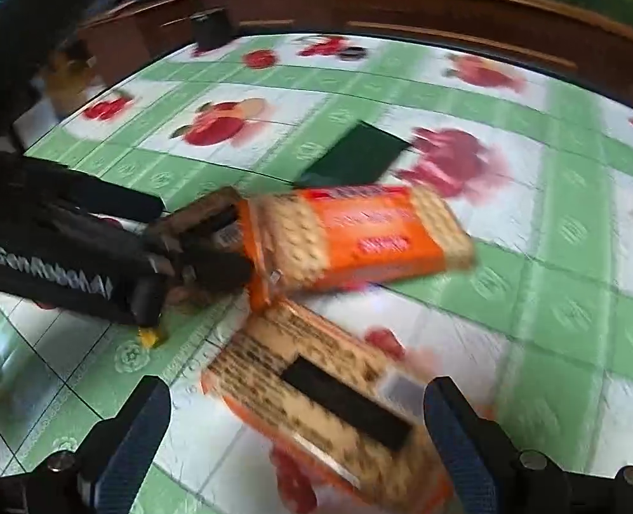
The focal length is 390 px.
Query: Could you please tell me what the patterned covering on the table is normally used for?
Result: It is normally used to protect and decorate the surface of a table.
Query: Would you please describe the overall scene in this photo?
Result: A table with a green and white checked, fruit-patterned covering holds two orange-edged snack packs and a dark flat item. A black robotic gripper reaches in from the left towards one of the packs, and two dark gripper fingers show at the bottom edge. Some dark wooden furniture is visible behind the table.
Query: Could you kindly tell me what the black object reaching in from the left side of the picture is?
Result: It is a black robotic arm with a gripper at its end.
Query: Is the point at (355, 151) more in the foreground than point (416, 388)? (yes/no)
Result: No
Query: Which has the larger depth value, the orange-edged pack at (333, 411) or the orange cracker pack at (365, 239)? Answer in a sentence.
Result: The orange cracker pack lies farther out.
